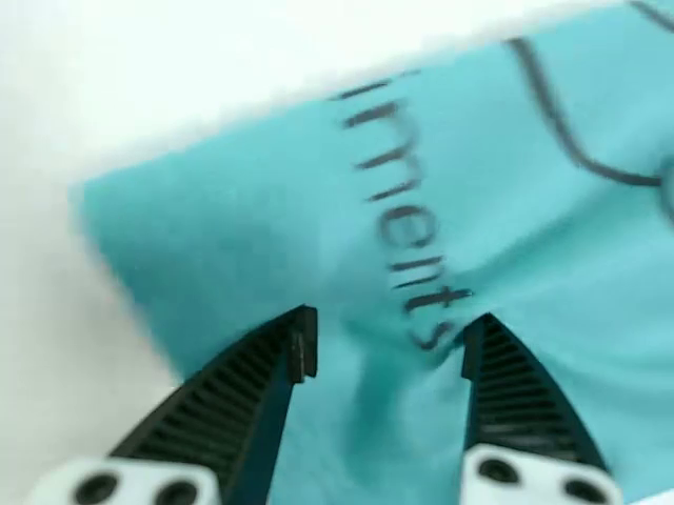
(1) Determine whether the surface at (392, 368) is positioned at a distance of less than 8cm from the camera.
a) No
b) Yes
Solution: a
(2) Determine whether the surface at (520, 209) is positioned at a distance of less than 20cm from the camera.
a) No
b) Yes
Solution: b
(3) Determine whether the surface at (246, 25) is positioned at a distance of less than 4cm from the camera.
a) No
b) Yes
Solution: a
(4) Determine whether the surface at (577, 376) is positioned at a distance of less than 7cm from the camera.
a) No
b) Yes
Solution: a
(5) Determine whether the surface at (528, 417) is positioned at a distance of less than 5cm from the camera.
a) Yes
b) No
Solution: b
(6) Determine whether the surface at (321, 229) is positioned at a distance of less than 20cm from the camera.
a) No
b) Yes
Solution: b
